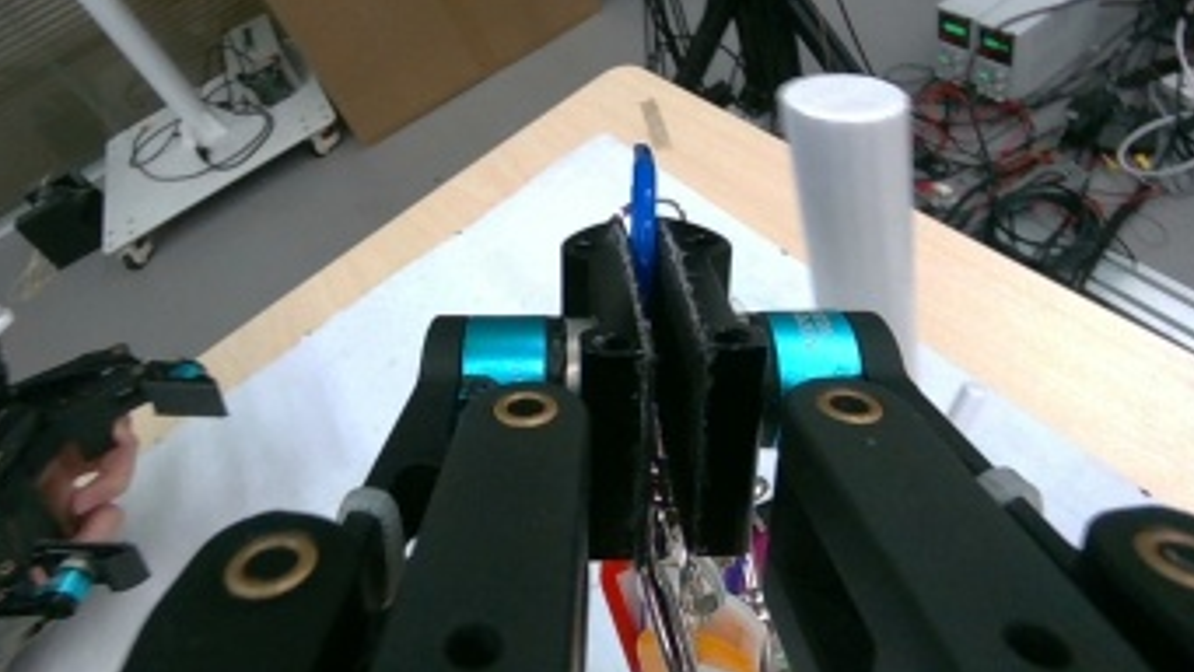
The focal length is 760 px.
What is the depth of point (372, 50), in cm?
178.2
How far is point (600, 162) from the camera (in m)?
0.549
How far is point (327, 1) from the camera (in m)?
1.678
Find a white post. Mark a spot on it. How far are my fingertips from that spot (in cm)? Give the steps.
Where the fingertips would meet: pixel (620, 302), depth ≈ 11.2 cm
White post: pixel (852, 208), depth ≈ 12.9 cm
Ahead = object depth − fingertip depth = 12.9 − 11.2 = 1.7 cm
Right of the fingertips ≈ 4.1 cm
Down from the fingertips ≈ -1.5 cm
Total distance = √(ahead² + right² + down²) = √(1.7² + 4.1² + (-1.5)²) = 4.7 cm
